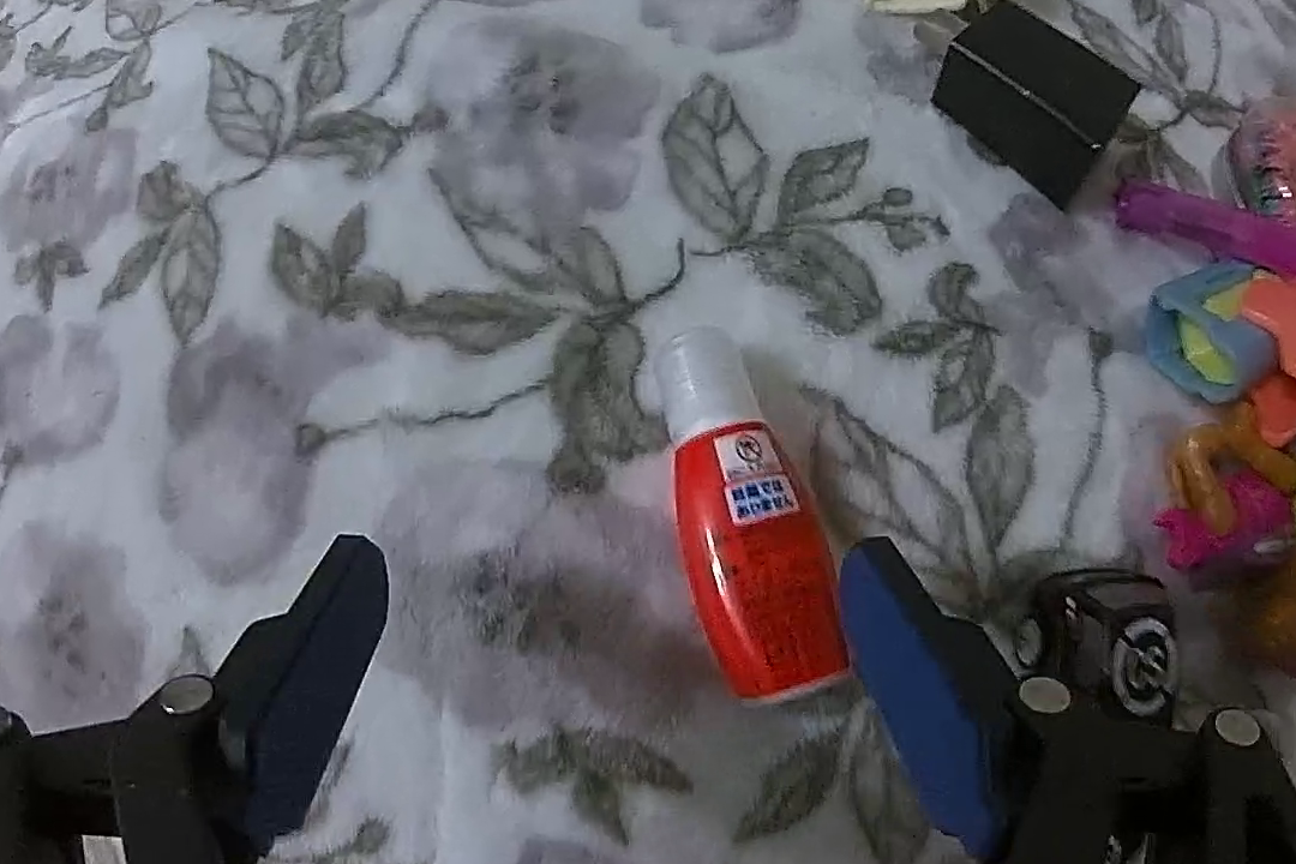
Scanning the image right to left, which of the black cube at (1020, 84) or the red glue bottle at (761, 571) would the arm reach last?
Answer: the red glue bottle
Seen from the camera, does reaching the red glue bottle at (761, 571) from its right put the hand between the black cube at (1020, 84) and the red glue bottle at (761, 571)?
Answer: yes
